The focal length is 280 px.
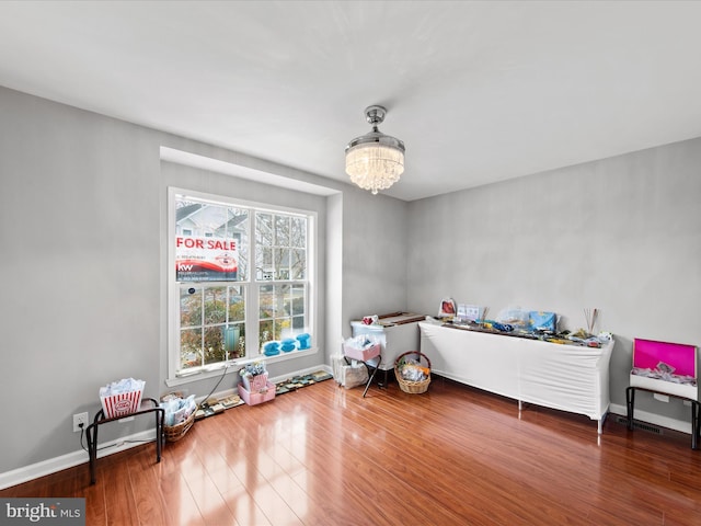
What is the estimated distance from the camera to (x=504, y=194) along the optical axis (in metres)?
3.64

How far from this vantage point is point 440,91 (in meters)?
1.84

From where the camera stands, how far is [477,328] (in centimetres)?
338

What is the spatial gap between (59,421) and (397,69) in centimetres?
325

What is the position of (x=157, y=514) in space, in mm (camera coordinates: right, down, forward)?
(-1123, 1460, 1644)

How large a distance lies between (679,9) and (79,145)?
11.6 feet

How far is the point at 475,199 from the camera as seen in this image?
3910 mm

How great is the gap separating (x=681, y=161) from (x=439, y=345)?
9.47 feet

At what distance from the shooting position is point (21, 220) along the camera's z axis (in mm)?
1887

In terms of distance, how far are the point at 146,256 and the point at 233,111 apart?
139 cm

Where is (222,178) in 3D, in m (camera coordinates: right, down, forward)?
(-1.41, -0.94, 3.13)

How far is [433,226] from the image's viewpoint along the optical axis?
440cm

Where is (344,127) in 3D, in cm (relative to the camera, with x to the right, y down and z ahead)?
(-5, -111, 232)

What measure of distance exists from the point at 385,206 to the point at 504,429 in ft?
10.3

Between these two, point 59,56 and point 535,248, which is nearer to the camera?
point 59,56

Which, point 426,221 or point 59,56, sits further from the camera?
point 426,221

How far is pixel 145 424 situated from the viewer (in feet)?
7.72

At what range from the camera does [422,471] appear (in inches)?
79.3

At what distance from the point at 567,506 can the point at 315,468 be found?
1.60 m

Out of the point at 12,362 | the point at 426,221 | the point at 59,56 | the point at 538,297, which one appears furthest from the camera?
the point at 426,221

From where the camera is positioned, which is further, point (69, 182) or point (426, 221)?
point (426, 221)

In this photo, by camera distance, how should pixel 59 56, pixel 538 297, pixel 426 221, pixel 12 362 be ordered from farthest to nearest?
1. pixel 426 221
2. pixel 538 297
3. pixel 12 362
4. pixel 59 56

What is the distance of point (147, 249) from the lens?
7.75ft
